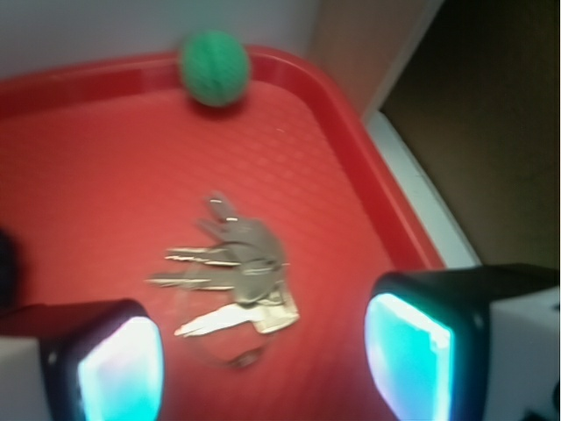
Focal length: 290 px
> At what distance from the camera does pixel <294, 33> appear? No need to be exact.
Close to 8 inches.
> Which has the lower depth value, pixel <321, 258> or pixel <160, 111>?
Pixel <321, 258> is nearer.
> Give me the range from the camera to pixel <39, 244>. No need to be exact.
Around 5 inches.
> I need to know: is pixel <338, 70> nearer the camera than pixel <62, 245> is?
No.
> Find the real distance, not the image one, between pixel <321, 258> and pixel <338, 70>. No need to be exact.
Just about 5 inches.
